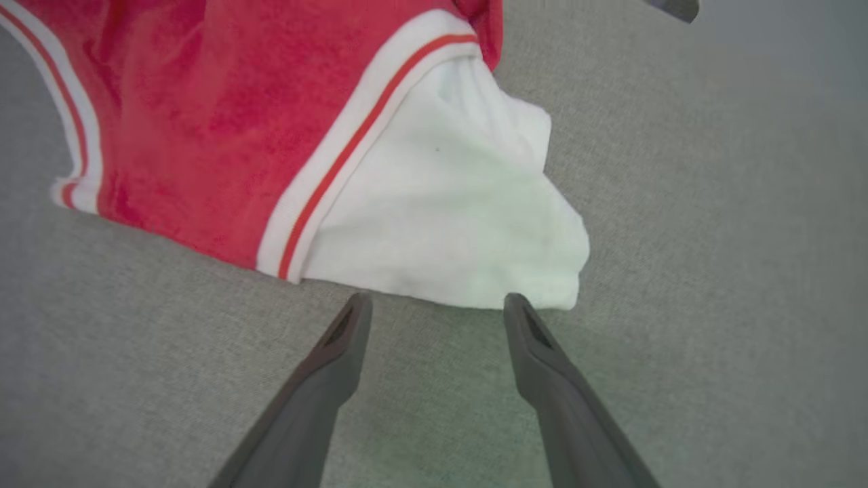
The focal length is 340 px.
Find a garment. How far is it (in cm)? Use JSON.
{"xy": [204, 102], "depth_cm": 12.5}
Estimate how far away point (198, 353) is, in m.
0.129
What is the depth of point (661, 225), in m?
0.169
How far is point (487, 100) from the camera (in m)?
0.143
